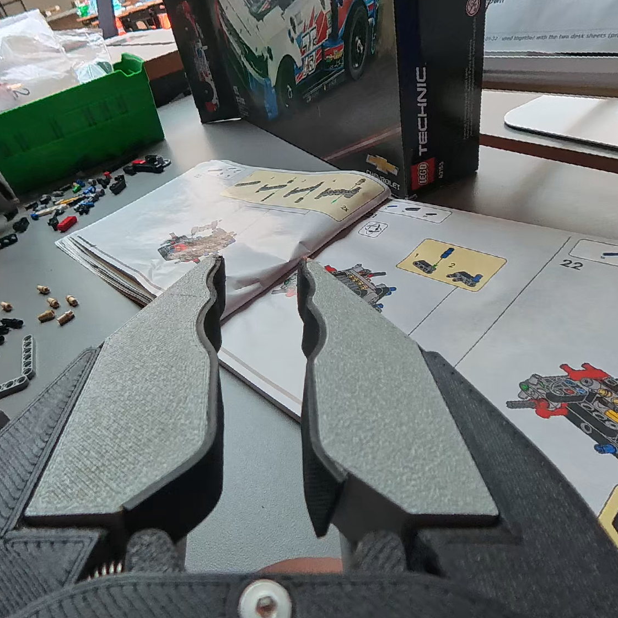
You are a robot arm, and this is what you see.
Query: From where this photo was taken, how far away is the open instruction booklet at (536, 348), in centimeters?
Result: Approximately 21.6 cm.
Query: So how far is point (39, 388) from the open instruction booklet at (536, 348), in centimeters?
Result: I'd say 28.0 cm.
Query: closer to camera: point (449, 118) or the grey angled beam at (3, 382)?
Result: the grey angled beam at (3, 382)
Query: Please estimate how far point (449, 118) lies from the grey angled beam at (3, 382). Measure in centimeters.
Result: Looks like 35.3 cm.
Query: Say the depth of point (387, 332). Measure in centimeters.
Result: About 10.3 cm from the camera.
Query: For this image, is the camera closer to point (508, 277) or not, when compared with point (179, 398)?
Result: nope
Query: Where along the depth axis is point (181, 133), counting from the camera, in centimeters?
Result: Its depth is about 63.5 cm.
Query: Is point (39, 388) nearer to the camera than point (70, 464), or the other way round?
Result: point (70, 464)
